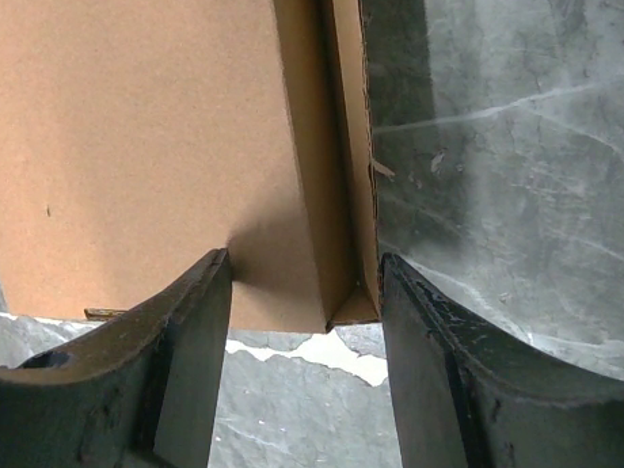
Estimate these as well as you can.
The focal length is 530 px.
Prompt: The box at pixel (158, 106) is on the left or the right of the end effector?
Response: I'd say left.

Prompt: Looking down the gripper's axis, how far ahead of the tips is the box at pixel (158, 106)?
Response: Roughly 1.2 in.

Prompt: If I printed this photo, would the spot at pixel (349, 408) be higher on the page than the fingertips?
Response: No.

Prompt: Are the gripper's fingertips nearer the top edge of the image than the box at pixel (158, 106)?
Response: No.

